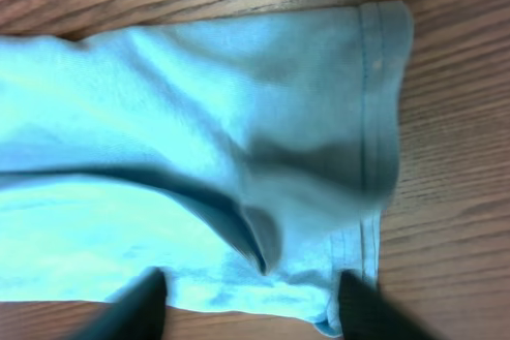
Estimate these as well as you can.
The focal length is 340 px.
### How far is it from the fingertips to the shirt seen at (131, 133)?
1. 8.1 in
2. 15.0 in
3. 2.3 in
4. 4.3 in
4

